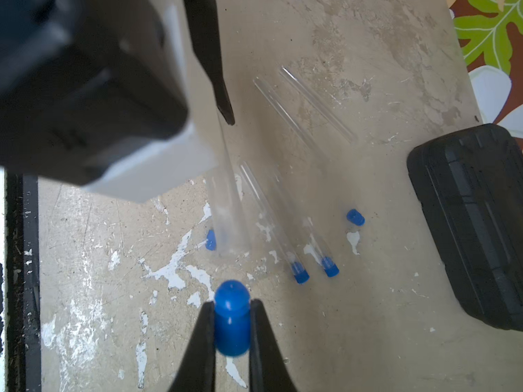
Q1. Would you mind estimating how wide the blue stopper at pixel (233,296) is (centimetres)? Reply in plain English.
A1. Measured across, the blue stopper at pixel (233,296) comes to 1.3cm.

Q2. Which of the blue stopper at pixel (233,296) and the black case at pixel (495,235) is the camera farther from? Reply in plain English.
A2. Between the blue stopper at pixel (233,296) and the black case at pixel (495,235), the one lying at greater depth is the black case.

Q3. Kindly provide the distance between the blue stopper at pixel (233,296) and the test tube at pixel (283,246). Measure in centimetres. Reply in plain English.
A3. The direct distance between the blue stopper at pixel (233,296) and the test tube at pixel (283,246) works out to 22.6cm.

